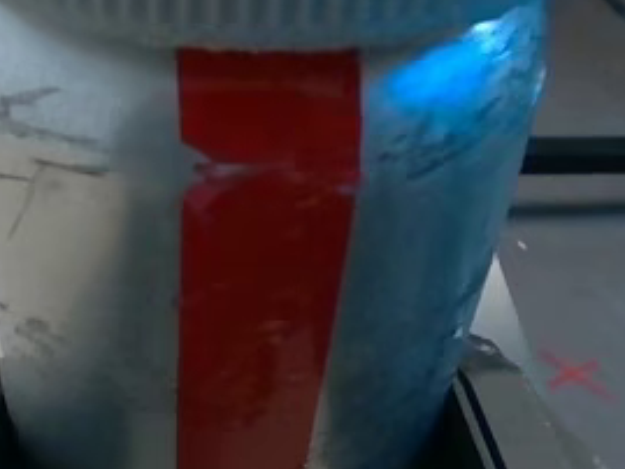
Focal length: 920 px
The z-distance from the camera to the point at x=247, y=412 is 8.2 cm.
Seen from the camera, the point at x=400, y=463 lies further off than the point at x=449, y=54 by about 3.0 cm.
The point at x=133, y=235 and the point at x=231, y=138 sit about 1.1 cm from each other.
